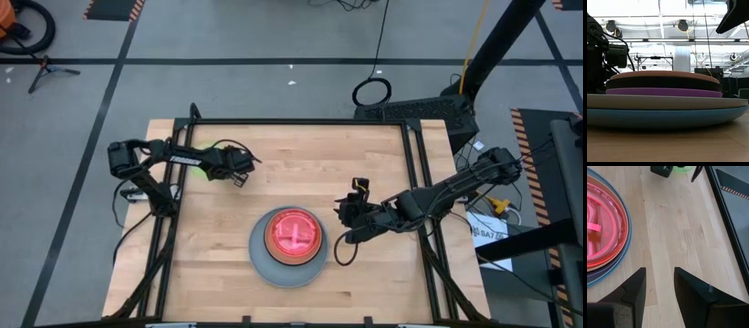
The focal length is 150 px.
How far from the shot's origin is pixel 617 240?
25.6 cm

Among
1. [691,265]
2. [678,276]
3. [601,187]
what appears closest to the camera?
[678,276]

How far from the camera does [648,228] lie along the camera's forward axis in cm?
35.0

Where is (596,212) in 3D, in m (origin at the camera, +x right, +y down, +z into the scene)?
(-0.131, -0.063, 0.251)

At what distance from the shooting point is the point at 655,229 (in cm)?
36.1

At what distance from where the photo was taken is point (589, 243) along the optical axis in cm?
22.7

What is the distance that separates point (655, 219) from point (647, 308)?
0.212 meters

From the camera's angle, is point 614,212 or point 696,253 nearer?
point 614,212

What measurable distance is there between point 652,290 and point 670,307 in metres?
0.053

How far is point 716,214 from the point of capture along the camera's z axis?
20.76 inches

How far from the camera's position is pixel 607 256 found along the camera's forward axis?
234 mm

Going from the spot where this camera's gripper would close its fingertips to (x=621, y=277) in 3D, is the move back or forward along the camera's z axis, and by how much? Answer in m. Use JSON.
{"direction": "forward", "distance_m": 0.163}

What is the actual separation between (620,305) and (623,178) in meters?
0.394

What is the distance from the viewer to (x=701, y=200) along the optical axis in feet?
1.681

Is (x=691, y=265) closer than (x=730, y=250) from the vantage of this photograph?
Yes

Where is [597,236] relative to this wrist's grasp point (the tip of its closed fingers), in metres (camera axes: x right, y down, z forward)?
(-0.117, -0.039, 0.130)

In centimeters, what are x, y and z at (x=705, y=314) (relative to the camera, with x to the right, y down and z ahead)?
(1.5, 2.8, 6.4)

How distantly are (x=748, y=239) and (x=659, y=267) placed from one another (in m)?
2.634

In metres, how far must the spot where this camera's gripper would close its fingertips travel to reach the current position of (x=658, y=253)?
0.231

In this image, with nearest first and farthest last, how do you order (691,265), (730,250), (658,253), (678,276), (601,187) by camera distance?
(678,276) < (601,187) < (658,253) < (691,265) < (730,250)

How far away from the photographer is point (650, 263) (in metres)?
0.317

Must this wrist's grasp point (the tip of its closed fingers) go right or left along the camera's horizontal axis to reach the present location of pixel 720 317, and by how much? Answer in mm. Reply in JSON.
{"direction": "right", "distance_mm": 25}

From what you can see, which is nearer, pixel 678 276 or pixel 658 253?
pixel 678 276

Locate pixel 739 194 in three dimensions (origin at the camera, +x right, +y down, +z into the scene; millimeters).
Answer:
(1343, -988, 3010)

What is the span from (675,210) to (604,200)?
0.215 metres

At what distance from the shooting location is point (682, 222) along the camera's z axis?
1.380 ft

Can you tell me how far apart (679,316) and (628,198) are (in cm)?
29.4
